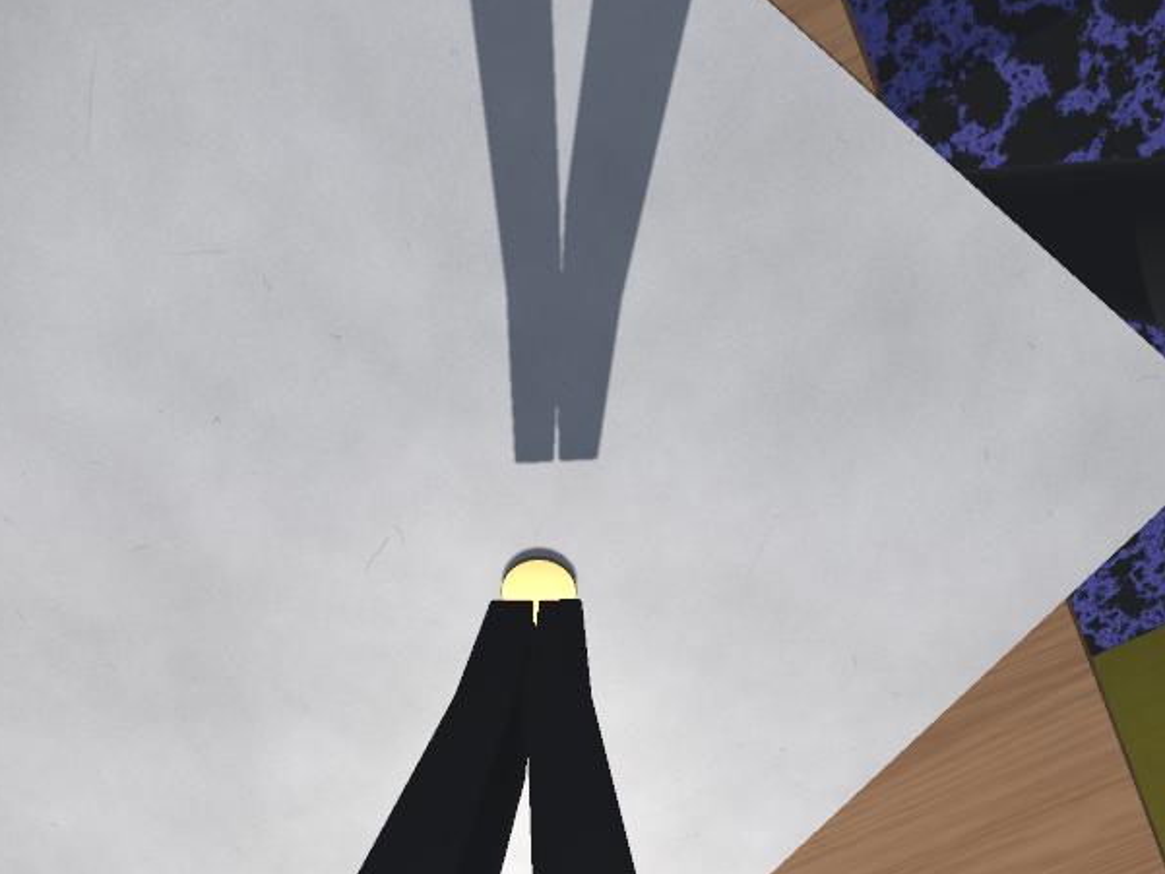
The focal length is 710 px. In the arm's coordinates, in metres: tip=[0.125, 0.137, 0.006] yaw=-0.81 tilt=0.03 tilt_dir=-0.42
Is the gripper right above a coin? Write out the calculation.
Coin: pixel (537, 580)
Going straight down, the gripper lands at: (543, 570)
Error right in the picture: about -0.001 m
Error up in the picture: about -0.003 m
Picture right, in the arm's axes = (cos(yaw), sin(yaw)) = (cos(-0.81), sin(-0.81)) = (0.689, -0.724)
Picture up, in the arm's axes = (-sin(yaw), cos(yaw)) = (0.724, 0.689)
Move = error right * picture right + error up * picture up = -0.001 * (0.689, -0.724) + (-0.003) * (0.724, 0.689) = (-0.003, -0.001) m
Goal = tip + move = (0.125, 0.137) + (-0.003, -0.001) = (0.122, 0.136) m
Length of the move = sqrt((-0.003)^2 + (-0.001)^2) = 0.003 m
Lined up (within 0.02 m)? 0.003 < 0.02, so yes
